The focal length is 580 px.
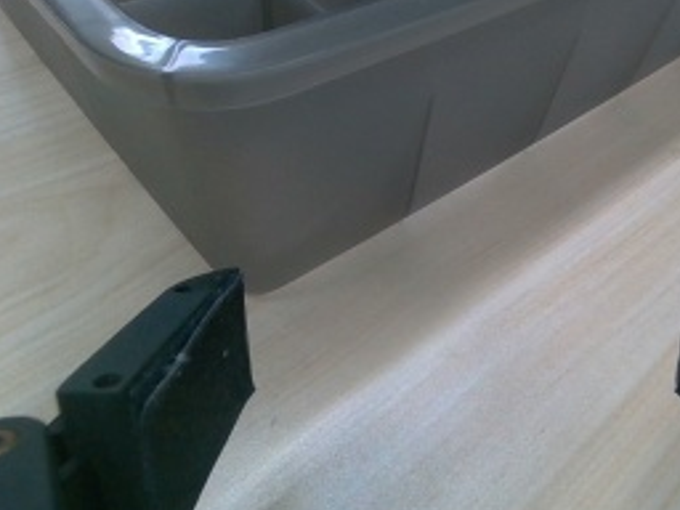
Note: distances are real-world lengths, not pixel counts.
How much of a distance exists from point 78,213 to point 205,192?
2.74 inches

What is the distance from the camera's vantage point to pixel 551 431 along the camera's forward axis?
0.138 m

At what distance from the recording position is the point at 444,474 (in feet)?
0.435

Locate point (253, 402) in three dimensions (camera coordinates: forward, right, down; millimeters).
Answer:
(143, -21, 36)

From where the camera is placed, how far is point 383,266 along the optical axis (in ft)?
0.552

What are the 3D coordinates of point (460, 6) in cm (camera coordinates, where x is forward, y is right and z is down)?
(11.0, 2.4, -4.8)

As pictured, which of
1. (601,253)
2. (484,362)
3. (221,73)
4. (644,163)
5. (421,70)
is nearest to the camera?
(221,73)

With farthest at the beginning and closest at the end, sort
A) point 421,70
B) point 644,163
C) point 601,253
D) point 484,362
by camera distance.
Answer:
point 644,163 → point 601,253 → point 484,362 → point 421,70

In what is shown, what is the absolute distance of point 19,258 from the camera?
0.168 m

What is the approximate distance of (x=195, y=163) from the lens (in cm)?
12.0

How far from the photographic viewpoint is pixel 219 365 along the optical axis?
87mm

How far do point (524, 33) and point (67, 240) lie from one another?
0.137m

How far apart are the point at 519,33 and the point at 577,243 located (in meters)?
0.070

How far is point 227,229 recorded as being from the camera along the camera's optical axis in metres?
0.138

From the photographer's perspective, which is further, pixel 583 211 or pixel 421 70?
pixel 583 211

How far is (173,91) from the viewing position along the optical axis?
93mm

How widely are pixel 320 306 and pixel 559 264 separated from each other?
0.074 metres

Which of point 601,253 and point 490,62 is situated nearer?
point 490,62

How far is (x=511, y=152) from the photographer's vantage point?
19.4 centimetres

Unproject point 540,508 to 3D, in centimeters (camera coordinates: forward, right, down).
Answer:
(12.7, 4.6, 5.9)

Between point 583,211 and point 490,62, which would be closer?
point 490,62

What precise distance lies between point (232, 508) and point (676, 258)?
14.8 centimetres
